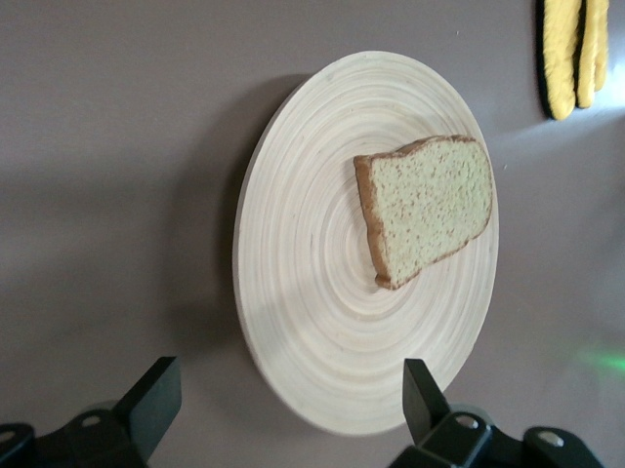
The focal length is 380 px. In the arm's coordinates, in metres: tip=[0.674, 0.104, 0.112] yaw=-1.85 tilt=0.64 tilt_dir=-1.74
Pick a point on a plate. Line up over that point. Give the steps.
Plate: at (330, 336)
Where the gripper would land: (201, 329)
Offset right in the image ≈ 0.100 m
Offset up in the image ≈ -0.020 m
Image right, in the arm's axes = (cos(yaw), sin(yaw)) = (cos(-1.85), sin(-1.85)) = (-0.276, -0.961)
Image up, in the arm's axes = (-sin(yaw), cos(yaw)) = (0.961, -0.276)
Move = offset right × image right + offset up × image up = 0.100 × (-0.276, -0.961) + (-0.020) × (0.961, -0.276) = (-0.047, -0.091) m
New position = tip + move = (0.674, 0.104) + (-0.047, -0.091) = (0.627, 0.013) m
Length of the move = √((-0.047)² + (-0.091)²) = 0.102 m
Lined up already (within 0.02 m)? 0.102 ≥ 0.02, so no
